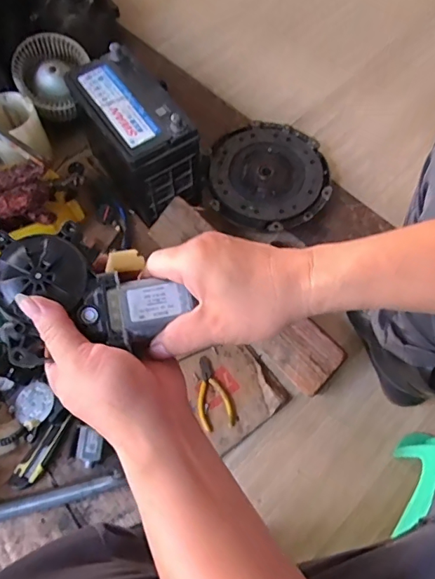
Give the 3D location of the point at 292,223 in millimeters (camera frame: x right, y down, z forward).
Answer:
(139, -123, 864)

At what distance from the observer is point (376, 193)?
93.0 centimetres

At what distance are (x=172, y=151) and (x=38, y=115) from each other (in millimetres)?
315

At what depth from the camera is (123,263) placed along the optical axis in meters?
0.34

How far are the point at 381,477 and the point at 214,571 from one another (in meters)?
0.54

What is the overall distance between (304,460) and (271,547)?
0.45 metres

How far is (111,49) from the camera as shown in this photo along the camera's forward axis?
0.79 metres

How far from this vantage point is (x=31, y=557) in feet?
1.02

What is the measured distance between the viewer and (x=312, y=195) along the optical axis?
0.88m

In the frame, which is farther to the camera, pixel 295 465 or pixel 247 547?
pixel 295 465

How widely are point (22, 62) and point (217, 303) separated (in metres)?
0.79

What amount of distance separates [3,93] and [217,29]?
2.142ft

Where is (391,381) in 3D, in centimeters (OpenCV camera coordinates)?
(26.4, 14.0, 71.0)

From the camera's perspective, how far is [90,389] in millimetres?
291

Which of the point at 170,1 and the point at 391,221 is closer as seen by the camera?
the point at 391,221

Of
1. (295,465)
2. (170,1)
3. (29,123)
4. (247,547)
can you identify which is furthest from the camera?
(170,1)

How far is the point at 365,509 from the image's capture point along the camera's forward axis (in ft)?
2.29

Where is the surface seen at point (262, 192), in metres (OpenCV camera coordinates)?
(0.086, -0.185, 0.886)

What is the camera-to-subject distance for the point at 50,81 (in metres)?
0.89

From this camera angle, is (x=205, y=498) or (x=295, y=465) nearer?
(x=205, y=498)

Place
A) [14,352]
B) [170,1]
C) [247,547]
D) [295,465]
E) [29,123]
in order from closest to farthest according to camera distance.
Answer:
[247,547], [14,352], [295,465], [29,123], [170,1]

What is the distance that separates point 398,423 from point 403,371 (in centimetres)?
12.6

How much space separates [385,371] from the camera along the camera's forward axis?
27.62 inches
